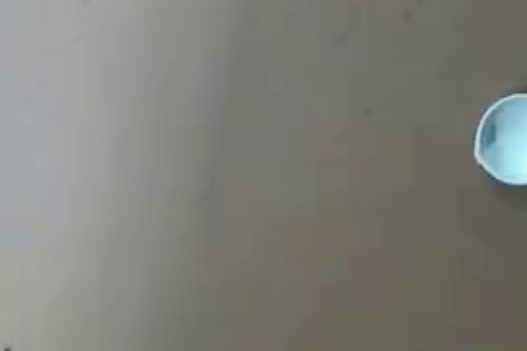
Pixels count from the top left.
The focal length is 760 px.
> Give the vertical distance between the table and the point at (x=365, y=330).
It's 0.0 centimetres up.
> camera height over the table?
The camera is at 55.7 centimetres.
